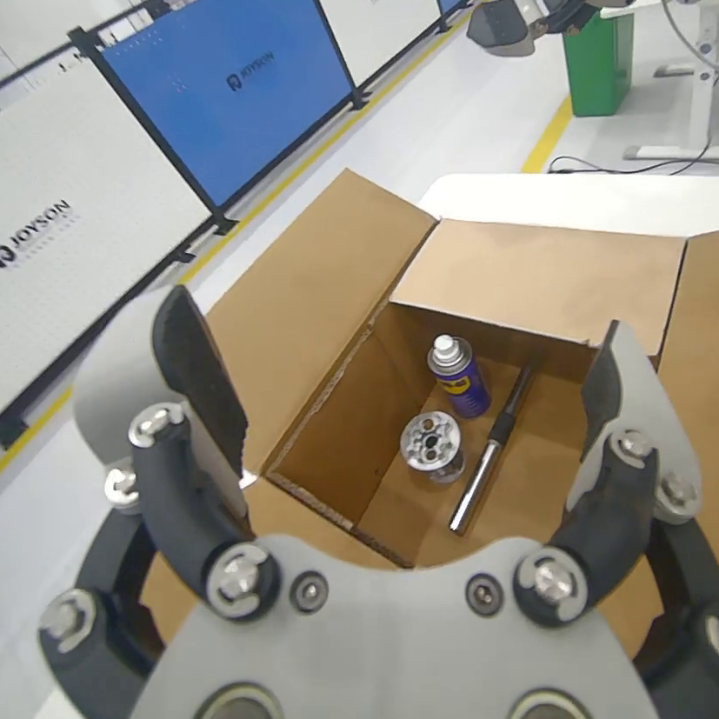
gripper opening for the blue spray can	0.040 m
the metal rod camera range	0.409 m
